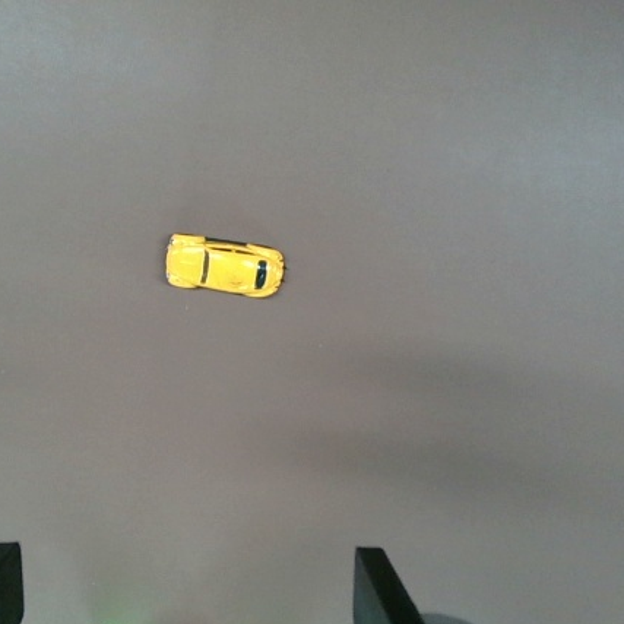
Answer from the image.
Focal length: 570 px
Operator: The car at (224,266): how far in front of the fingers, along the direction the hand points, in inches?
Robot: approx. 13.5 in
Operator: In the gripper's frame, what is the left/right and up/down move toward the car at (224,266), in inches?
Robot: 0.4 in to the right, 3.8 in up
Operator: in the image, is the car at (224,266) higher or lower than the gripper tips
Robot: higher
